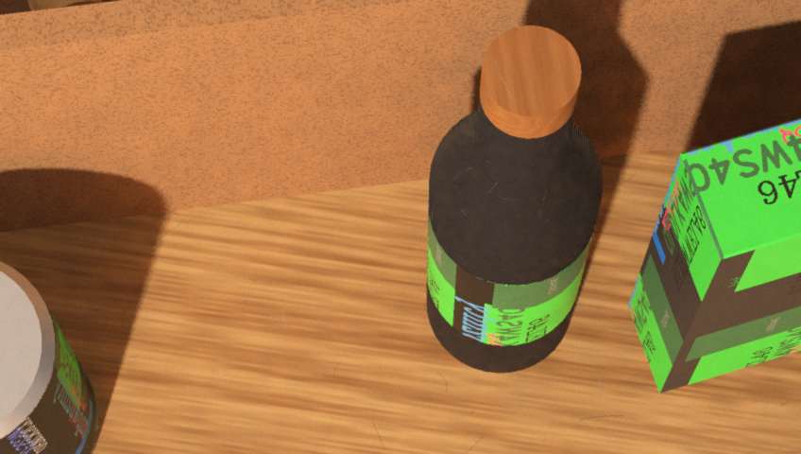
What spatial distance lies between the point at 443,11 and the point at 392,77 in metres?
0.053

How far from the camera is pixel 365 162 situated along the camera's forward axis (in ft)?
2.633

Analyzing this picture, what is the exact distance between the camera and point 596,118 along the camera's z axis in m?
0.791

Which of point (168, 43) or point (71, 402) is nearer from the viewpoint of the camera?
point (168, 43)

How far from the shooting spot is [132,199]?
0.807m

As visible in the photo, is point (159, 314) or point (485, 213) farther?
point (159, 314)

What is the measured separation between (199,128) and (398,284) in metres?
0.117

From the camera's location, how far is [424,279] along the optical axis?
0.815 metres

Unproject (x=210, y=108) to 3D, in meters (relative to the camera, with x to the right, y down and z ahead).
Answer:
(-0.070, -0.044, 0.732)

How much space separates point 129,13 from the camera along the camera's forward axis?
0.669 metres

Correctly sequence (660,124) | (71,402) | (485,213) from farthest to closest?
(660,124) → (71,402) → (485,213)

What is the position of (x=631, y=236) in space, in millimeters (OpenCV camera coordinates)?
(96, 4, 821)

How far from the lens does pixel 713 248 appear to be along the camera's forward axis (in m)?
0.644

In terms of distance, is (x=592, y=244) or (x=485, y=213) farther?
(x=592, y=244)

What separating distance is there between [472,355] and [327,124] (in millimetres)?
109

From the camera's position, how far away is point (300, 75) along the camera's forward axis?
71.5cm

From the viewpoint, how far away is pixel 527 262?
0.671 meters

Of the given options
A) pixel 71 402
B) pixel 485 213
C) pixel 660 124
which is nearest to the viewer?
pixel 485 213

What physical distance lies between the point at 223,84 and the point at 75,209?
0.415 ft

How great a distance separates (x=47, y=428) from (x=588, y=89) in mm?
241

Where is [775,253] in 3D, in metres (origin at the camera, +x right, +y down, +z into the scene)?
(0.124, 0.009, 0.654)

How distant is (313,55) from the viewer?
27.56 inches

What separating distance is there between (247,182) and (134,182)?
4.7 cm
